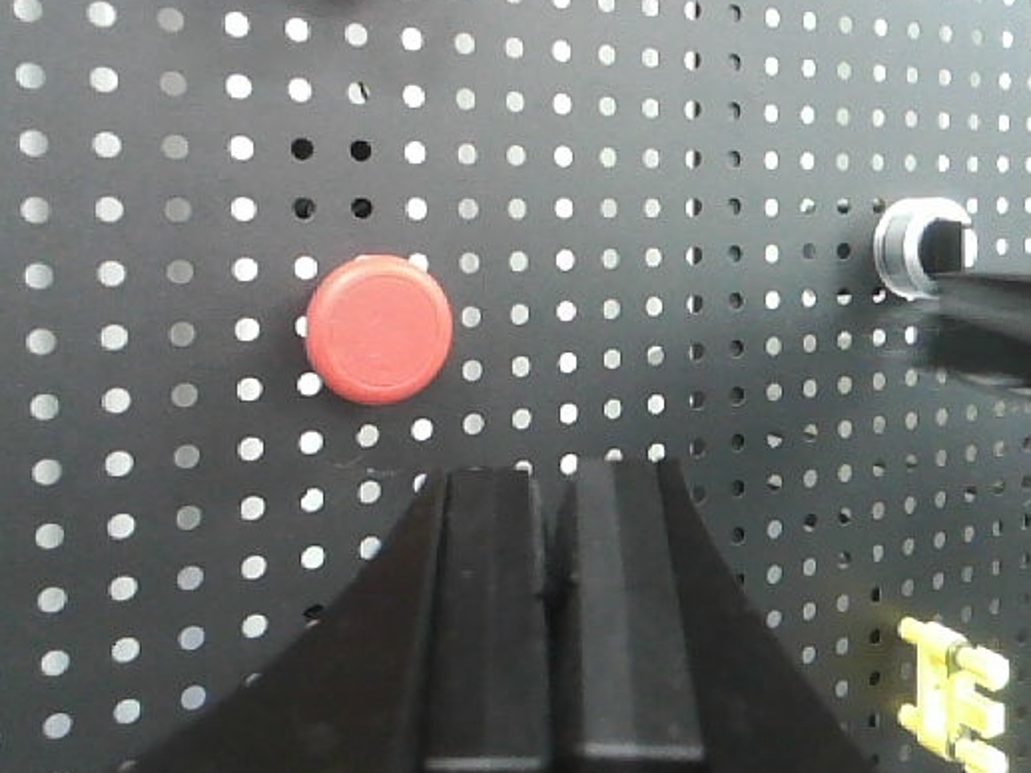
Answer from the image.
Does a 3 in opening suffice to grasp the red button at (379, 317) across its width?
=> yes
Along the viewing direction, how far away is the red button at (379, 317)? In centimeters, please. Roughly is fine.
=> 26 cm
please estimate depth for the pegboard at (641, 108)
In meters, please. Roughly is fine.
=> 0.31 m
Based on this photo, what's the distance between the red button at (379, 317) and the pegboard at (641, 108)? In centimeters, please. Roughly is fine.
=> 11 cm
